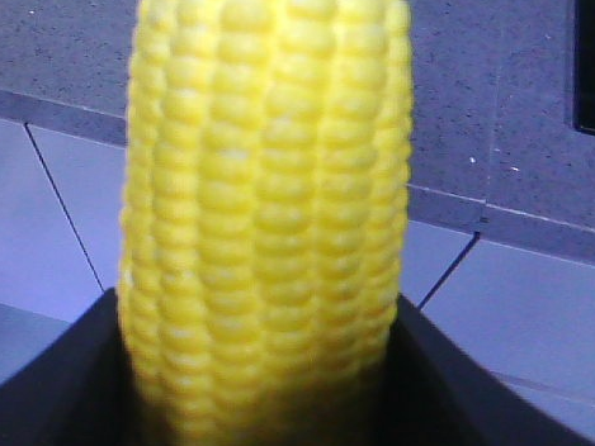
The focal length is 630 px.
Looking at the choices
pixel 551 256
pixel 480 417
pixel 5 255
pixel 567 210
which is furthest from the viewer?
pixel 5 255

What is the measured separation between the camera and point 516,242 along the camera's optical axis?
0.507m

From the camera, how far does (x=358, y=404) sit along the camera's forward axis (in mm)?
104

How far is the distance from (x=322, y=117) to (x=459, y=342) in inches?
25.97

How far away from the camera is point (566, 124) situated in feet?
1.638

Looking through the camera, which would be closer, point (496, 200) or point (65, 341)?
point (65, 341)

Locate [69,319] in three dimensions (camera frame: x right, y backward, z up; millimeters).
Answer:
(-394, -1077, -167)

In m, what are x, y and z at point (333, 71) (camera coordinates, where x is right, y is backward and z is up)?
(0.005, -0.085, 0.021)

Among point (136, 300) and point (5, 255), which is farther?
point (5, 255)

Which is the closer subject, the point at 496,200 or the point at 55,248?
the point at 496,200

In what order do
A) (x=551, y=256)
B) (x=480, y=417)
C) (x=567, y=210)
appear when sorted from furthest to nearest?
(x=551, y=256), (x=567, y=210), (x=480, y=417)

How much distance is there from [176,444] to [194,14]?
0.211ft

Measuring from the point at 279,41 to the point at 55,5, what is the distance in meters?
0.516

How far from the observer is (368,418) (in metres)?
0.106

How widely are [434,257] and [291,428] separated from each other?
477 mm

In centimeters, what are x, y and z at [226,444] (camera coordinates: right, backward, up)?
(-1.1, -9.7, -3.3)

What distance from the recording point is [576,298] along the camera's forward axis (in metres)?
0.556

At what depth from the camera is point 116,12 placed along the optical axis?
0.524m

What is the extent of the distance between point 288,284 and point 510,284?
1.678 ft

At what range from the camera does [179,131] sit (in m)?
0.086

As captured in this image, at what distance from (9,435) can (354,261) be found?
50 mm

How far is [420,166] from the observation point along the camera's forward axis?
47.2cm

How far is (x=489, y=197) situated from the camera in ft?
1.528
